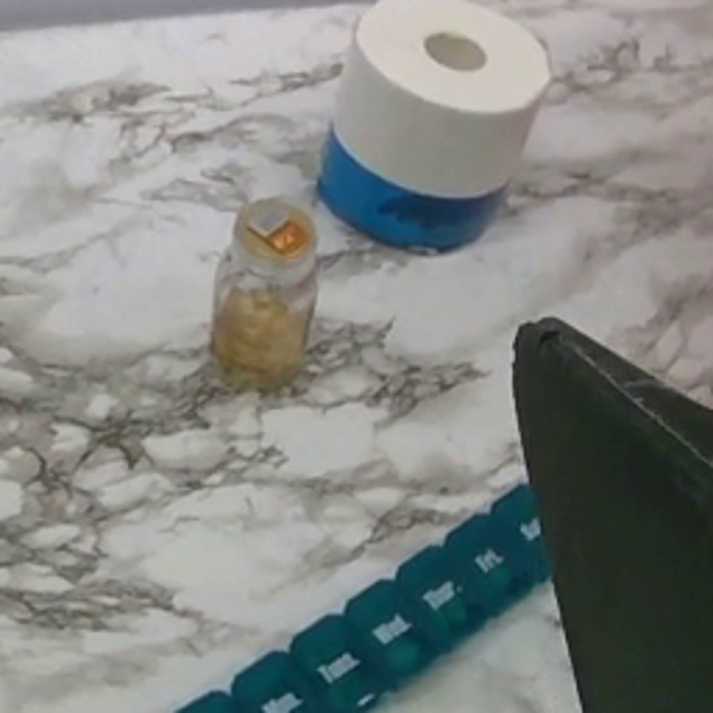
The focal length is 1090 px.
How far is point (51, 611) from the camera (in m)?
0.467
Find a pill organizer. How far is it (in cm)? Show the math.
Position in the image: (302, 694)
Edge pixels: (341, 613), (393, 692)
Size in the image = √((393 - 341)² + (692 - 613)²) = 95 px
Physical size ≈ 3.6 cm
Depth = focal length · physical size / size in the image = 1090 · 3.6 / 95 = 41.3 cm
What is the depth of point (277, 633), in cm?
47.0
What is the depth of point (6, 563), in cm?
48.0
